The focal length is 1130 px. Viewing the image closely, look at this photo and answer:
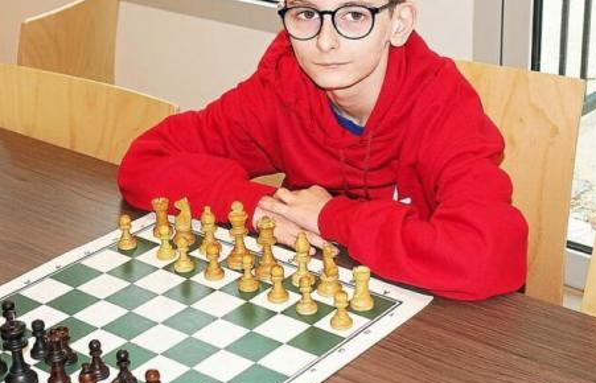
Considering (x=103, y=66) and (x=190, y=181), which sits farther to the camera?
(x=103, y=66)

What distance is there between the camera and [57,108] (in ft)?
7.27

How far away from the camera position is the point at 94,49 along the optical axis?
269 cm

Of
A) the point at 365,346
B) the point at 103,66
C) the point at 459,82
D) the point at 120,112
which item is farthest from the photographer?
the point at 103,66

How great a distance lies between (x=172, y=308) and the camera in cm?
158

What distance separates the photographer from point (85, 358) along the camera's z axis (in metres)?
1.47

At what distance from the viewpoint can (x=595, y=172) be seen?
3.05 metres

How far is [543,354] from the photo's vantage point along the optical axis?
143cm

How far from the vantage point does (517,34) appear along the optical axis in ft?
9.74

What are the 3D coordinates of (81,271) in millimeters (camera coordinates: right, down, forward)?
(-325, 120, 1692)

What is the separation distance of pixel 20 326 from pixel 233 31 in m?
2.24

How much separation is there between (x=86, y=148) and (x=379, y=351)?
37.7 inches

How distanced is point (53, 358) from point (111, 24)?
148cm

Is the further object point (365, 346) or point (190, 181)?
point (190, 181)

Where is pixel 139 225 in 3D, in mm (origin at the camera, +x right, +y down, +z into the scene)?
(-257, 55, 1831)

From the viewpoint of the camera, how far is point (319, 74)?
5.68 ft

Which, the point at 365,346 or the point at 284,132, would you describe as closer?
the point at 365,346

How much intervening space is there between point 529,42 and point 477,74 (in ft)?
3.32

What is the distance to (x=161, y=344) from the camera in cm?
149

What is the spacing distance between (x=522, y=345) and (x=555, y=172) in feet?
1.90

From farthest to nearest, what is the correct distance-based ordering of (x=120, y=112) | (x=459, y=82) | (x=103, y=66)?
(x=103, y=66), (x=120, y=112), (x=459, y=82)

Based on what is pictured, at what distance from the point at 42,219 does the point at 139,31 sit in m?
2.16

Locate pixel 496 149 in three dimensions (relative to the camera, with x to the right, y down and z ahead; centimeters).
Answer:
(30, -6, 173)
